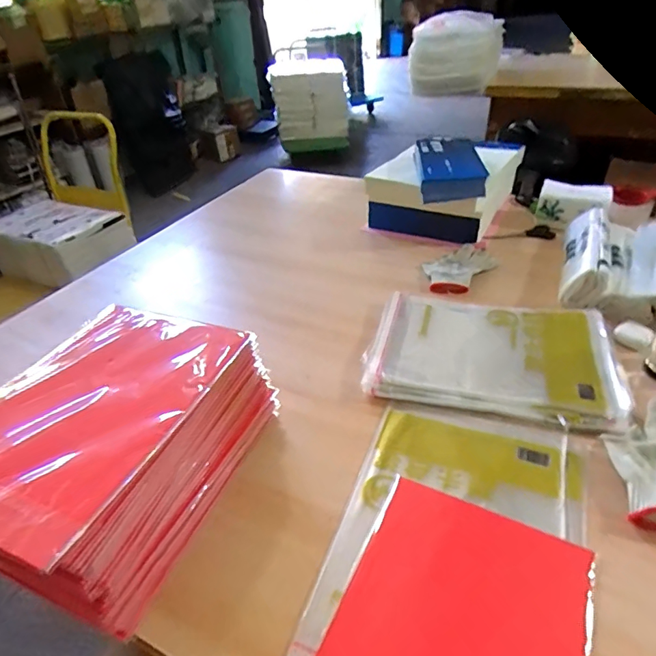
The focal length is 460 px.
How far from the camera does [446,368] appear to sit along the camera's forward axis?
682 millimetres

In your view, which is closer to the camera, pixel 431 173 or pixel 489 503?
pixel 489 503

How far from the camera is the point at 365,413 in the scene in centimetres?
63.9

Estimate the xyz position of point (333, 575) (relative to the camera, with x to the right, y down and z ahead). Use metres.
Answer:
(0.006, 0.249, 0.463)

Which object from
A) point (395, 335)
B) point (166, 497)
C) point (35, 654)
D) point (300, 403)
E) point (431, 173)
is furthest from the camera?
point (35, 654)

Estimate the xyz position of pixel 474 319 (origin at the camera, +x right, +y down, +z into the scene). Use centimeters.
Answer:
(24.7, -1.4, 77.5)

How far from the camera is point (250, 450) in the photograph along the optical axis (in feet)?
1.93

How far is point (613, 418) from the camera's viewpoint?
1.934ft

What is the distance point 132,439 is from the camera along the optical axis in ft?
1.39

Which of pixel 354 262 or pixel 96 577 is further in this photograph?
pixel 354 262

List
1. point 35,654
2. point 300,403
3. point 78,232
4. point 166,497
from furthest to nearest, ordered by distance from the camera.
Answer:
point 78,232
point 35,654
point 300,403
point 166,497

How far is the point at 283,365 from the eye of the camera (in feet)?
2.41

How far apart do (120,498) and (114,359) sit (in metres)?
0.18

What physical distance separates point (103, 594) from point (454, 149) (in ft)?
3.41

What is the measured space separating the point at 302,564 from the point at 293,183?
111.2 cm

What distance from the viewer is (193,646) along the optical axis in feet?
1.40

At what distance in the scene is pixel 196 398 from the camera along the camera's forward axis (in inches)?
18.60

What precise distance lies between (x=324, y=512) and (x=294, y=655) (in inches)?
5.59

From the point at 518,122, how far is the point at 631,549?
6.935ft

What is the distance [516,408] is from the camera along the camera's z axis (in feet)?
2.04

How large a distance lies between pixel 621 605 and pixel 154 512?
0.45 metres

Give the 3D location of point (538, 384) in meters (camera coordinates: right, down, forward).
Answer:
(0.297, 0.079, 0.649)

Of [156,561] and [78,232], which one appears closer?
[156,561]
